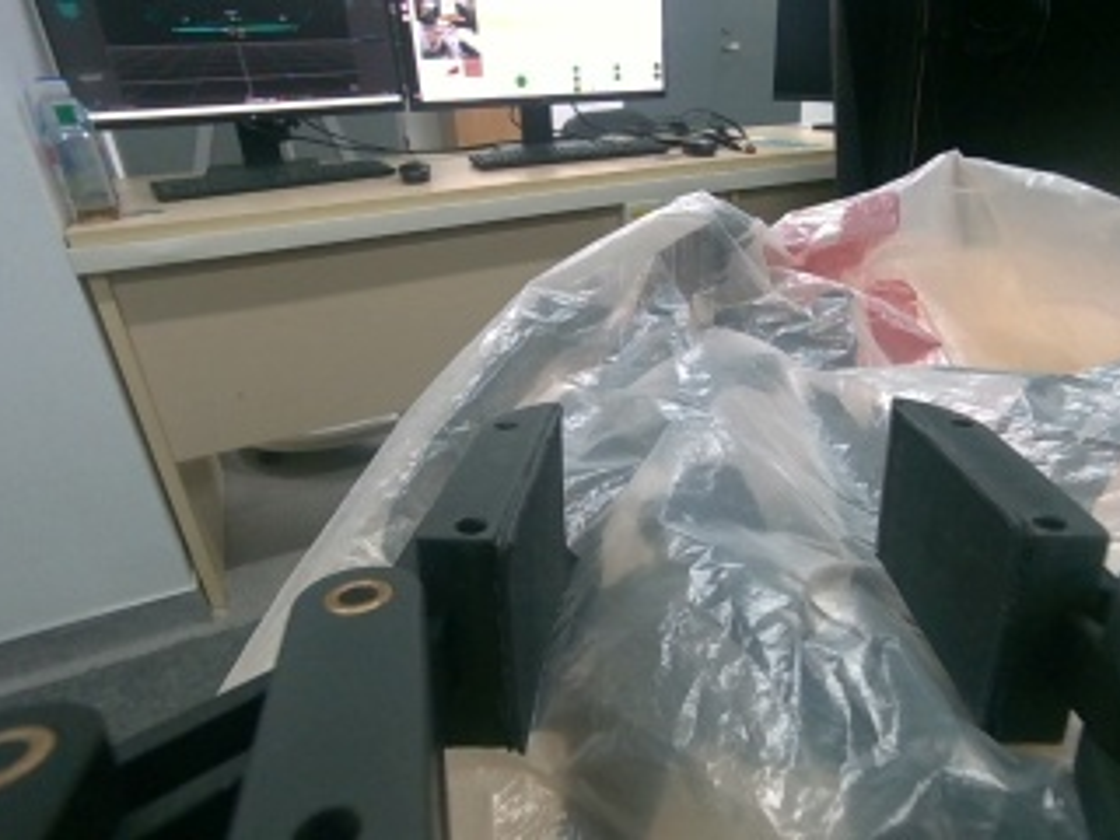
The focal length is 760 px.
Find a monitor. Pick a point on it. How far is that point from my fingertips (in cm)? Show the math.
Where the fingertips would meet: at (715, 470), depth ~ 11.4 cm
Monitor: at (526, 54), depth ~ 166.8 cm
Forward = object depth - fingertip depth = 166.8 - 11.4 = 155.4 cm
Right of the fingertips ~ -28.2 cm
Down from the fingertips ~ -81.3 cm
Total distance = sqrt(forward**2 + right**2 + down**2) = sqrt(155.4**2 + (-28.2)**2 + (-81.3)**2) = 177.6 cm
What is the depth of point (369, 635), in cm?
6.1
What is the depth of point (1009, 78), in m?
1.355
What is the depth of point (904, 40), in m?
1.297
